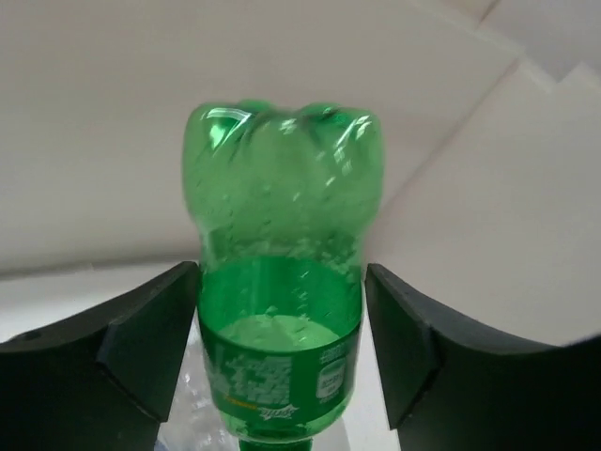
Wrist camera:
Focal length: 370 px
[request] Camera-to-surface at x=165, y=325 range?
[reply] Approximately 11.4 centimetres.
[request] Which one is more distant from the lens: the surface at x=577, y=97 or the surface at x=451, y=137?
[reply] The surface at x=451, y=137 is further.
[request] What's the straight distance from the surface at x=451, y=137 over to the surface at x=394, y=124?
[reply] That's roughly 17.3 centimetres.
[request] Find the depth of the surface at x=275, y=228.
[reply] It's about 11.9 centimetres away.
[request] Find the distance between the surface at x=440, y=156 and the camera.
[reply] That's 74.6 centimetres.
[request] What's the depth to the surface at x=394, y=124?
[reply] That's 62.4 centimetres.
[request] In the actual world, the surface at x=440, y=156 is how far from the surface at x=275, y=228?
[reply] Approximately 71.4 centimetres.
